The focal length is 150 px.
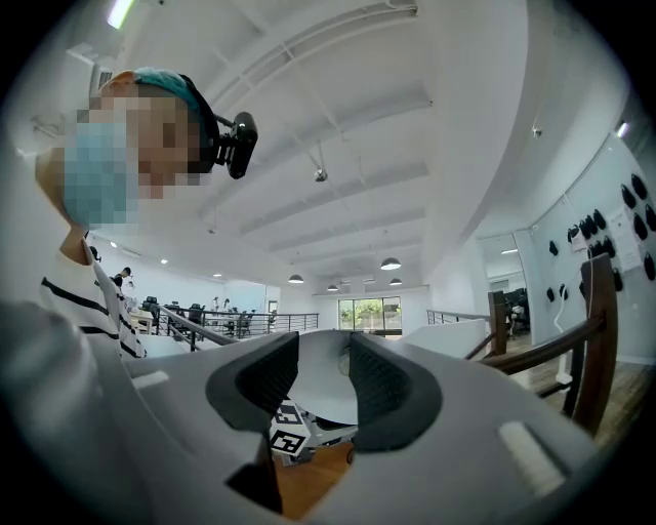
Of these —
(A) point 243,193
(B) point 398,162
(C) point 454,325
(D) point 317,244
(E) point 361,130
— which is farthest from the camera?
(D) point 317,244

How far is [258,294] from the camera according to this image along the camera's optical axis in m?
6.637

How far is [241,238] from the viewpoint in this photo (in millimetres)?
4998

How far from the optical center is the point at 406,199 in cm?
358.8

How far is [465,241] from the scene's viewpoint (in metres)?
2.289

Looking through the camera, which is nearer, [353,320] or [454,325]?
[454,325]

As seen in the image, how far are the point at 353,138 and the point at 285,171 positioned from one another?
1478 millimetres

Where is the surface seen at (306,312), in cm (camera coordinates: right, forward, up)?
(-77.2, 665.4, -239.5)

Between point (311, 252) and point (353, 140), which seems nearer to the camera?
point (353, 140)

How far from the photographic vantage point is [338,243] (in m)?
5.462

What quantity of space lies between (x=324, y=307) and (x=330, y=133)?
6232 mm

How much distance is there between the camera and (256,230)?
15.844 ft

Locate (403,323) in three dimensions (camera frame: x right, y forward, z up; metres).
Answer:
(3.378, 5.927, -2.787)

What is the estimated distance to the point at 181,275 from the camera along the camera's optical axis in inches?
190.63

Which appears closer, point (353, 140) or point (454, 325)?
point (454, 325)

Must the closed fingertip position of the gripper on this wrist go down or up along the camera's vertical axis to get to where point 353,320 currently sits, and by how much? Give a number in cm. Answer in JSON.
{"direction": "down", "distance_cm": 266.1}

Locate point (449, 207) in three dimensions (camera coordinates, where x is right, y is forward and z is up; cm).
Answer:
(229.8, 231.9, 93.4)

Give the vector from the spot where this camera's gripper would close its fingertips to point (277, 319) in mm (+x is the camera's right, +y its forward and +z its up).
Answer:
(-2032, 6200, -2591)

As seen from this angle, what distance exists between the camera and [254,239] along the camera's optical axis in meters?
5.381

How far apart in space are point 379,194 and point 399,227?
60.43 inches

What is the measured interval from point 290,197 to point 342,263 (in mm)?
3521

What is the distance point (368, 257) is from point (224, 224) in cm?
523.7

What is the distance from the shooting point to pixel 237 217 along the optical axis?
14.222 ft

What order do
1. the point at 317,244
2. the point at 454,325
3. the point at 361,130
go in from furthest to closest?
1. the point at 317,244
2. the point at 361,130
3. the point at 454,325

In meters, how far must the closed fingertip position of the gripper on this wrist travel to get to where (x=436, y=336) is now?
2.068

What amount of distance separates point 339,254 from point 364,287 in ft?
6.577

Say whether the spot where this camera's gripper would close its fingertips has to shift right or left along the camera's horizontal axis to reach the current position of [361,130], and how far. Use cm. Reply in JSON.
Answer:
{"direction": "right", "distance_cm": 61.0}
